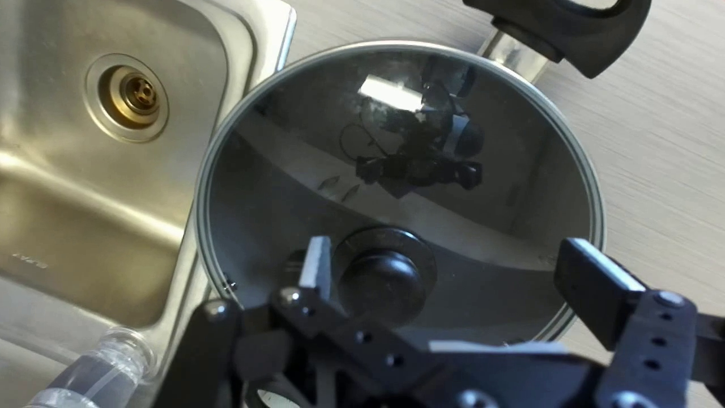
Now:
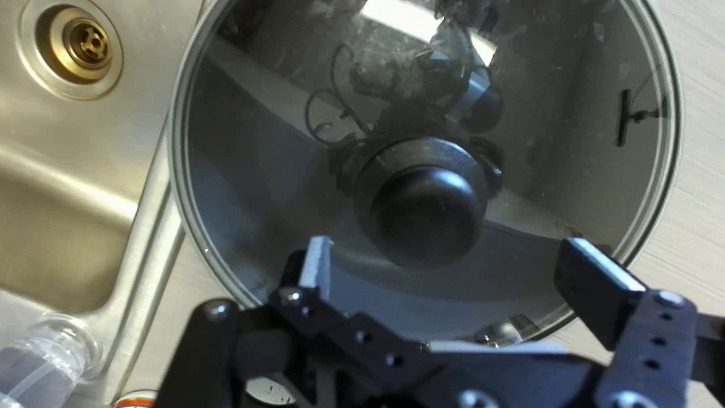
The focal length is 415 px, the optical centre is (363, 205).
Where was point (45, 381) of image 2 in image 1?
[113, 383]
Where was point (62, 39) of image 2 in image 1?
[119, 91]
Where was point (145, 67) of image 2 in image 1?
[186, 114]
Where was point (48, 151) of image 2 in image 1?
[110, 185]
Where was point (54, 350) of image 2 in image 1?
[119, 358]
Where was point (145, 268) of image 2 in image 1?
[188, 293]
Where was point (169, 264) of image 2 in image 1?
[207, 289]
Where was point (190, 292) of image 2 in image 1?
hidden
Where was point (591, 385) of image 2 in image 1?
on the gripper
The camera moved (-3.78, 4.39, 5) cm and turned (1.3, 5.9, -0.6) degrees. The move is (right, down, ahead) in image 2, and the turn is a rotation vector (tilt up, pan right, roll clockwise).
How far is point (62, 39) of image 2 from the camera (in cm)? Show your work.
Match in image 1: (119, 91)
Lens distortion: small
With the camera's turn undone = (119, 91) rotated by (-1.3, -5.9, 0.6) degrees = (61, 91)
Disparity in y = 91 - 39 = 52 px
Pixels from centre = 91 - 205 = -114 px
Depth = (focal length * move down - pixels from centre * move ahead) / disparity = (415 * 4.39 - (-114) * 5) / 52 = (1821.85 - (-570)) / 52 = 2391.85 / 52 = 46.0 cm
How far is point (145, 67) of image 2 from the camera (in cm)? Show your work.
Match in image 1: (186, 114)
Lens distortion: small
With the camera's turn undone = (186, 114) rotated by (-1.3, -5.9, 0.6) degrees = (135, 117)
Disparity in y = 117 - 67 = 50 px
Pixels from centre = 117 - 205 = -88 px
Depth = (focal length * move down - pixels from centre * move ahead) / disparity = (415 * 4.39 - (-88) * 5) / 50 = (1821.85 - (-440)) / 50 = 2261.85 / 50 = 45.2 cm
